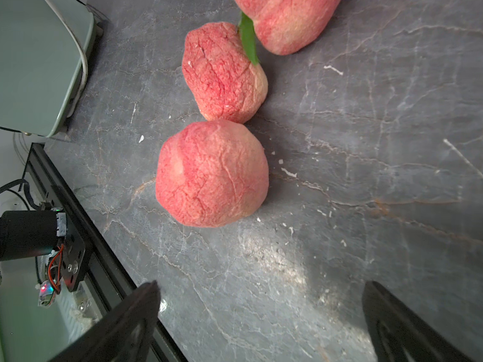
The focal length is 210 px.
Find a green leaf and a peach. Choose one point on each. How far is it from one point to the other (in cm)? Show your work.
Green leaf: at (245, 27), depth ≈ 13.7 cm
Peach: at (211, 181), depth ≈ 11.8 cm
Gap in the image plane ≈ 9.3 cm
Depth gap = 13.7 − 11.8 = 1.9 cm
Straight-line distance = √(gap in the image plane² + depth gap²) = √(9.3² + 1.9²) = 9.5 cm
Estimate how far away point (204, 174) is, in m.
0.12
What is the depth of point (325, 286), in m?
0.13
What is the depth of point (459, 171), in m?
0.11
